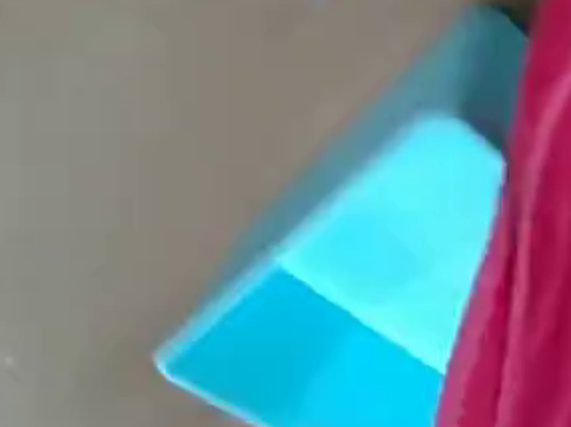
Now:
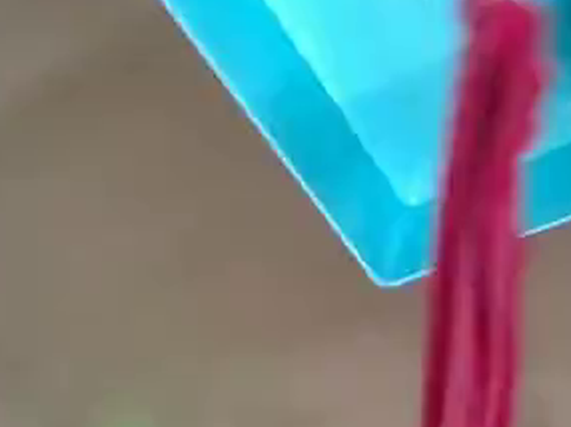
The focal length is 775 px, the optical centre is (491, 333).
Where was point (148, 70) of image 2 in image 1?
hidden
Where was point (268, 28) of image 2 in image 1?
[376, 357]
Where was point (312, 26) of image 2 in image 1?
[422, 334]
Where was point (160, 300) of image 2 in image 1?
out of view
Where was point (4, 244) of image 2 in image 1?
out of view
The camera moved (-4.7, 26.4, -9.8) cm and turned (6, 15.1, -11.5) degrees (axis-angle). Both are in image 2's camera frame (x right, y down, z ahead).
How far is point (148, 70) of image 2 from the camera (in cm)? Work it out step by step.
Match in image 1: hidden, so can't triangulate
Estimated depth ≈ 62.1 cm
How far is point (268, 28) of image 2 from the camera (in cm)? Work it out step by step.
Match in image 1: (376, 357)
Lens distortion: small
Corrected for the turn = (376, 357) rotated by (-6, -15.1, 11.5) degrees = (141, 397)
Parallax in y = 397 - 28 = 369 px
Pixels from centre = 397 - 333 = 64 px
Depth = (focal length · move down - pixels from centre · move ahead) / parallax = (775 · 26.4 - 64 · (-9.8)) / 369 = (20460 - (-627.2)) / 369 = 21087.2 / 369 = 57.1 cm
